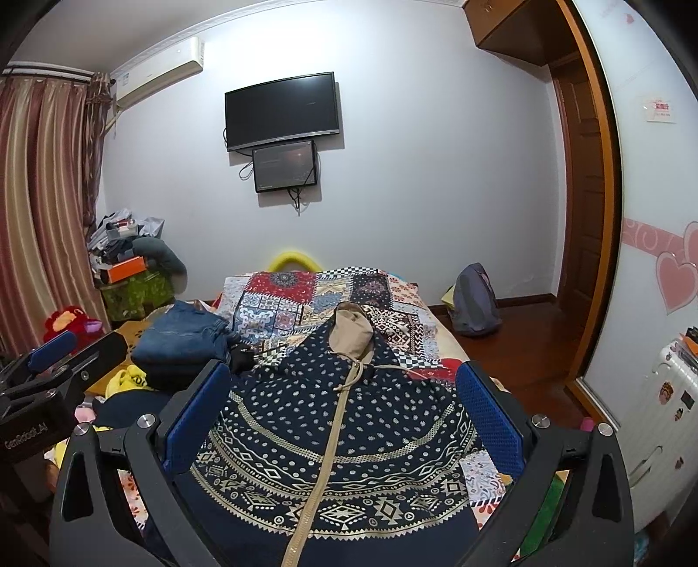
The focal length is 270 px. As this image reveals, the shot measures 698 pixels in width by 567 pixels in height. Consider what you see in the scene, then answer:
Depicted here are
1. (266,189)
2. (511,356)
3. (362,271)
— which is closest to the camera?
(362,271)

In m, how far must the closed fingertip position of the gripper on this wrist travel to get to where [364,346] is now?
0.484

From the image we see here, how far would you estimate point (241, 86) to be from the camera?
1306 millimetres

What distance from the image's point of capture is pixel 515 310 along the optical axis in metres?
1.709

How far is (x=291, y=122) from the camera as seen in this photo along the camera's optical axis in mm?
1355

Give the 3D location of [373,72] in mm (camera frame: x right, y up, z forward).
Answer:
(207, 1342, 1268)

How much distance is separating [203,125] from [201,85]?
1.101 feet

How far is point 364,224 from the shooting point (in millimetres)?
1633

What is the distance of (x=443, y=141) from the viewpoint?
1416mm

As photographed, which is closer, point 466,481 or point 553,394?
point 466,481

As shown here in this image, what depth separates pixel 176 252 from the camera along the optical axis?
1.710m

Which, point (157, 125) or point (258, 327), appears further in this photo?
point (157, 125)

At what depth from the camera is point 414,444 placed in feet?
1.180

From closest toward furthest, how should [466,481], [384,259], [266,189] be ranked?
[466,481] → [266,189] → [384,259]

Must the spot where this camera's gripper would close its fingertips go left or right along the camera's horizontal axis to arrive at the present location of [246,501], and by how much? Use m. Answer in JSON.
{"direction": "left", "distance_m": 0.109}

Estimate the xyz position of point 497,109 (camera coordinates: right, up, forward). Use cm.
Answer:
(106.9, 121.8, 129.2)

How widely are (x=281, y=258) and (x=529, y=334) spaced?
170.7 cm

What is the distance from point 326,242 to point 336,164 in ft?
1.624

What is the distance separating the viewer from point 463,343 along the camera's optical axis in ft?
4.743

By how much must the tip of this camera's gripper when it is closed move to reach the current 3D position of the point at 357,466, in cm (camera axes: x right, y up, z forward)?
(2.2, -20.6, 17.9)

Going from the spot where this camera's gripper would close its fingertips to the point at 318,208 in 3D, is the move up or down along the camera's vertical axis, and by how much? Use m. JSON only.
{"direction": "up", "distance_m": 0.527}

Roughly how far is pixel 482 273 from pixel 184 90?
7.978 ft

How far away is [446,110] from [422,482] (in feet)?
6.019

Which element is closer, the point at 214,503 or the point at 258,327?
the point at 214,503

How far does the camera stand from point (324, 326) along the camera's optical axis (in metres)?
0.704

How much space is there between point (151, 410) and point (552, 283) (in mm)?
2532

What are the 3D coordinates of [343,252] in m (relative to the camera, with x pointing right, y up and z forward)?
(0.017, 0.229, 1.701)
